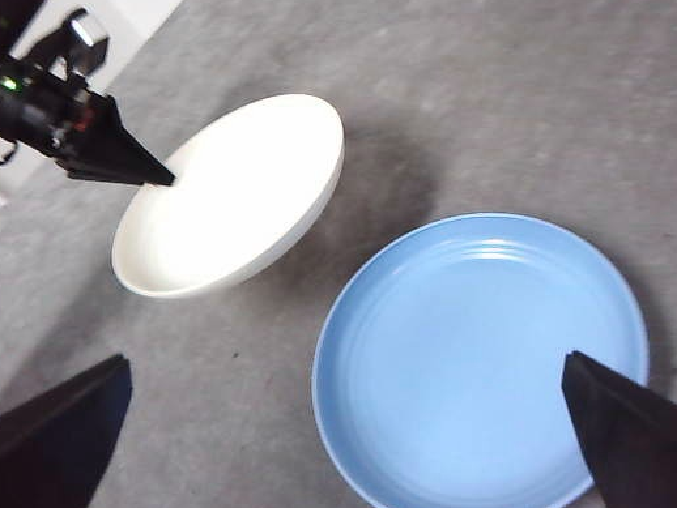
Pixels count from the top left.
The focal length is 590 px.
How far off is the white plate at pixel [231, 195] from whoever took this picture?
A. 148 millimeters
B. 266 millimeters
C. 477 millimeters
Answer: C.
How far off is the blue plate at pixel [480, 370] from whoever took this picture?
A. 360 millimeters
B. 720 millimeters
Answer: A.
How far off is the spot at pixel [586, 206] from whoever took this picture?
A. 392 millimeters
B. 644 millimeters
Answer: A.
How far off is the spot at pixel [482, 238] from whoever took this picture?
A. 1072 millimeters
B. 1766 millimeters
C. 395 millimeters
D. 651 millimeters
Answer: C.
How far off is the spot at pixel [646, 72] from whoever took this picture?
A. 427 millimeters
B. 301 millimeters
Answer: A.
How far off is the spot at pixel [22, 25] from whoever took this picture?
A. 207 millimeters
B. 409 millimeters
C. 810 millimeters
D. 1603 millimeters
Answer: B.
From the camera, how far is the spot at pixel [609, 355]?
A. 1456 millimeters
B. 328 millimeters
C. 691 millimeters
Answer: B.
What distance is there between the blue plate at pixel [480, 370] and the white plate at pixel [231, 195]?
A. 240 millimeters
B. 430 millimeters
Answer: A.
